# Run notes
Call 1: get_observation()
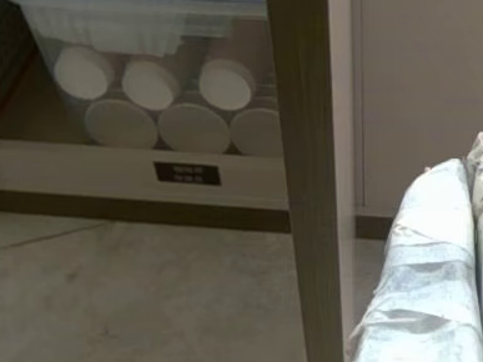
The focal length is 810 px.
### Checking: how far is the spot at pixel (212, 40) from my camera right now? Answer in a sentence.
The spot at pixel (212, 40) lies at roughly 830 millimetres from the camera.

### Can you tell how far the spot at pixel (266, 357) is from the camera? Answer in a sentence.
The distance between the camera and the spot at pixel (266, 357) comes out to 857 millimetres.

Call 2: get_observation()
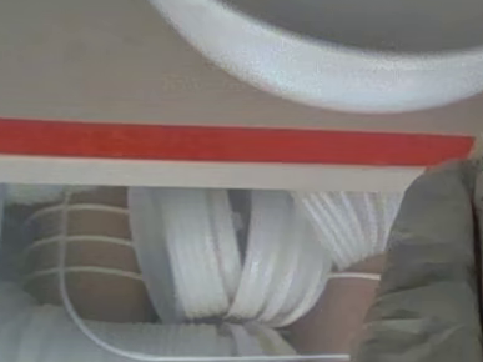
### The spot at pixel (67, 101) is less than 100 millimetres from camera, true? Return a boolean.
false

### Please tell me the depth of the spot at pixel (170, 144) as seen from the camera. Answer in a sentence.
From the lens, the spot at pixel (170, 144) is about 202 millimetres away.

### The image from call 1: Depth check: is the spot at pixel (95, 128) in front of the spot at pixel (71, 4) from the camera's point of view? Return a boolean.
false

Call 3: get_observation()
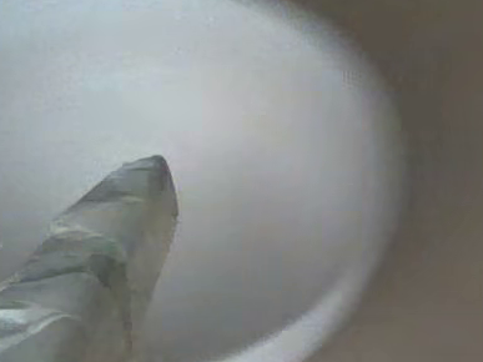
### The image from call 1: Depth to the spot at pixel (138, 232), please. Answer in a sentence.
As far as I can tell, the spot at pixel (138, 232) is 999 millimetres from the camera.

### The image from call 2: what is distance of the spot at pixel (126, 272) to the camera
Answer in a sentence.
The range from the camera to the spot at pixel (126, 272) is 422 millimetres.

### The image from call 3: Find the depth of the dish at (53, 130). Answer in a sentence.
The depth of the dish at (53, 130) is 243 millimetres.

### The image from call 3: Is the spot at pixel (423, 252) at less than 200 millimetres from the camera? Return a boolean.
false

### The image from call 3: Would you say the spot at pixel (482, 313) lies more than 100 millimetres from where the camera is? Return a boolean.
true

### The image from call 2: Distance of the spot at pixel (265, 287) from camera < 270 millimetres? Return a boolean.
false

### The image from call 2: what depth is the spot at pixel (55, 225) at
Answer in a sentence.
Along the camera's viewing axis, the spot at pixel (55, 225) is 445 millimetres out.

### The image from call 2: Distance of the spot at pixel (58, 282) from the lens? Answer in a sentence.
The camera sees the spot at pixel (58, 282) at a depth of 421 millimetres.

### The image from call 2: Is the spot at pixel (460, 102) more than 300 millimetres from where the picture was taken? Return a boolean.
false

